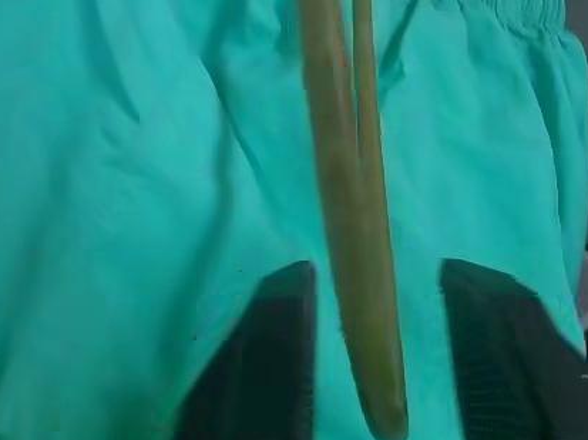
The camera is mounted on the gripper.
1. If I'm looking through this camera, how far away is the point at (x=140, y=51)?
6.2 inches.
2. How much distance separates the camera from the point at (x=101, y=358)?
4.7 inches.
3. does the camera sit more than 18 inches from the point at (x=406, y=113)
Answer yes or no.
No.
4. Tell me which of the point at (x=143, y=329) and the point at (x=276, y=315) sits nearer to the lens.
The point at (x=276, y=315).
